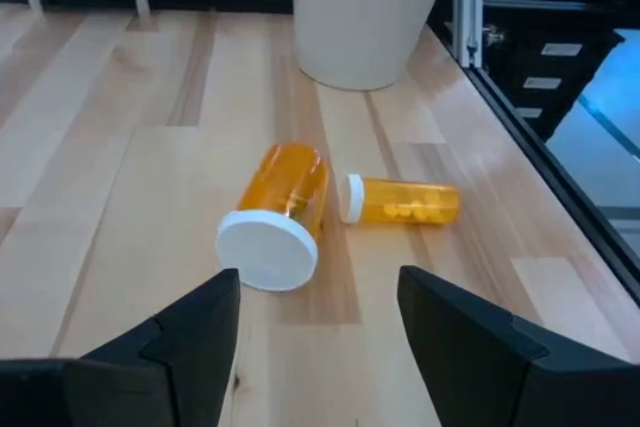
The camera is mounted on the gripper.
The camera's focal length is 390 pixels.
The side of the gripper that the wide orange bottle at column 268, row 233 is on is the left.
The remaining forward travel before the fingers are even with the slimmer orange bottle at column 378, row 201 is 10.1 cm.
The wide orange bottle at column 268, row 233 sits 16.0 cm from the camera.
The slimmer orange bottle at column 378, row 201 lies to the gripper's right.
